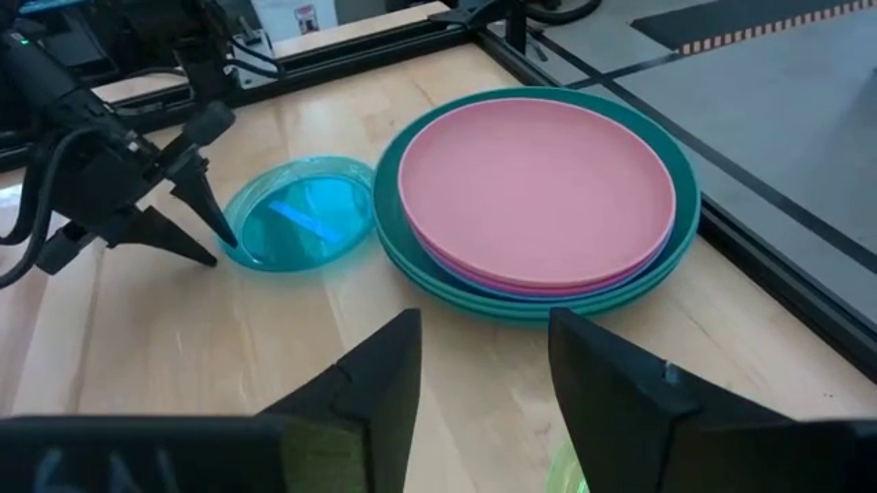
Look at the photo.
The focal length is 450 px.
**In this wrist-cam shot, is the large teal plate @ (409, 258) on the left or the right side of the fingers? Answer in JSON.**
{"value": "left"}

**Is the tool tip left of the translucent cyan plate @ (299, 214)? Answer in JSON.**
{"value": false}

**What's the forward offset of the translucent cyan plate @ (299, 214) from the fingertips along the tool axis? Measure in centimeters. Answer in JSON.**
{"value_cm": 31.5}

